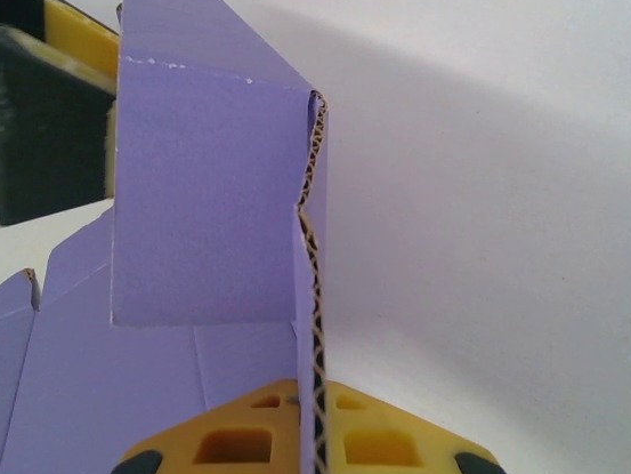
> Where along the depth axis is pixel (x=396, y=255), counting from the camera? [inches] Answer in JSON.
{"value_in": 8.8}
> How far away does pixel (x=561, y=199) sit from the point where this was shot? [inches] Answer in JSON.
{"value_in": 8.4}
> Compute the depth of pixel (x=485, y=58) in camera coordinates. [inches] Answer in JSON.
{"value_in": 9.8}
